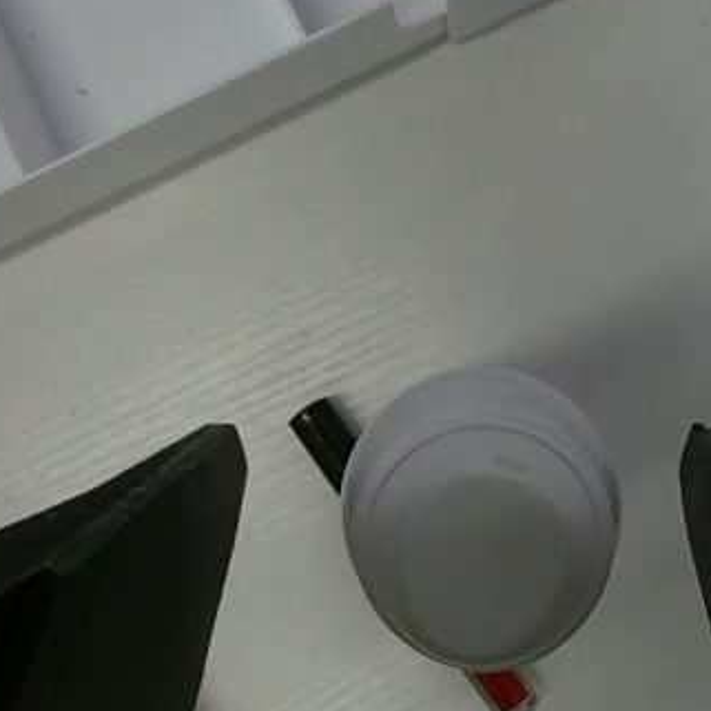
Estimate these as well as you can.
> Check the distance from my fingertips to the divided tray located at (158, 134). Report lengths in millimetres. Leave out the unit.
134
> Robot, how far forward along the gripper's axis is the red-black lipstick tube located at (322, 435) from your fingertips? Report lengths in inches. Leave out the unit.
2.1
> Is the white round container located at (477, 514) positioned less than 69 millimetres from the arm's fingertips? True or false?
True.
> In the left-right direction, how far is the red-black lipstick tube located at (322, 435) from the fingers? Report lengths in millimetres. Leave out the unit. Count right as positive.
-38
